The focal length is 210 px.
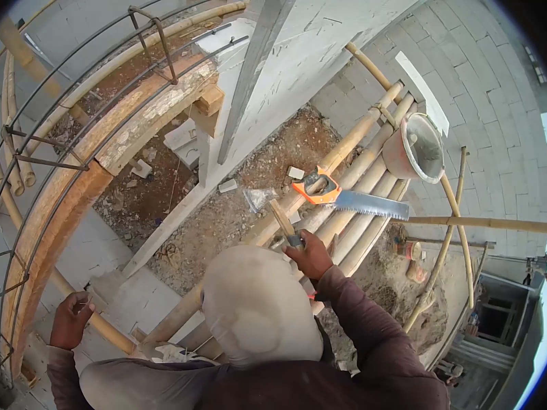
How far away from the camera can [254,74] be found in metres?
0.381

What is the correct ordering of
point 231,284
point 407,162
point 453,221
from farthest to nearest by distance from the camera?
1. point 453,221
2. point 407,162
3. point 231,284

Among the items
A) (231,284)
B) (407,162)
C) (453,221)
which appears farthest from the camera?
(453,221)

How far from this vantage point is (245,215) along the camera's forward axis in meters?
2.661

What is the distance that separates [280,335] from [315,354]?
121mm

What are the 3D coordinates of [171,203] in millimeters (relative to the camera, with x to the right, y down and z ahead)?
(-1207, -37, 2297)

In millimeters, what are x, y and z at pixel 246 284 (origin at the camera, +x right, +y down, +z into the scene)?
(-31, 93, 233)

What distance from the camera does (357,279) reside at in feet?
10.245

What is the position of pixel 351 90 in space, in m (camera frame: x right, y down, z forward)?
(1.001, -1.432, 2.228)

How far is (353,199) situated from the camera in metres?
0.718

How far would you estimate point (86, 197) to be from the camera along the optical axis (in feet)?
0.736

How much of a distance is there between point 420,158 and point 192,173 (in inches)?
89.47

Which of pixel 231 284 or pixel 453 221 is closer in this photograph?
pixel 231 284

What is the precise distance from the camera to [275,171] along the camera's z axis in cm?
273.5

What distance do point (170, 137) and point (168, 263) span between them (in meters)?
1.418

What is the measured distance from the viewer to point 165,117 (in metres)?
0.288

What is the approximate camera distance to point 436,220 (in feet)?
4.386

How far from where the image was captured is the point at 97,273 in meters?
1.107

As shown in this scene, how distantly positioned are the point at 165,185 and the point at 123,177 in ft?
1.799

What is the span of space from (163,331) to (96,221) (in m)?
2.042

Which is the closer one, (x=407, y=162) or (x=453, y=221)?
(x=407, y=162)

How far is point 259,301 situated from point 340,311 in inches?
9.00
